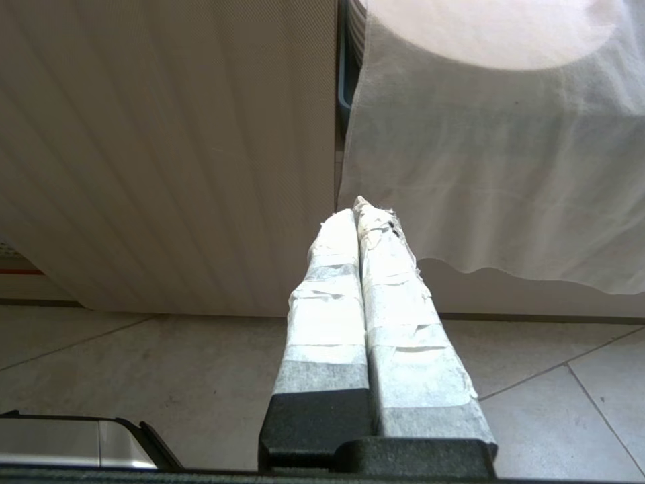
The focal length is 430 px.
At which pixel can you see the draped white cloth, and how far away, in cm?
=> (547, 175), 41.2 cm
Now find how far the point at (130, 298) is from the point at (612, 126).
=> 65.5 cm
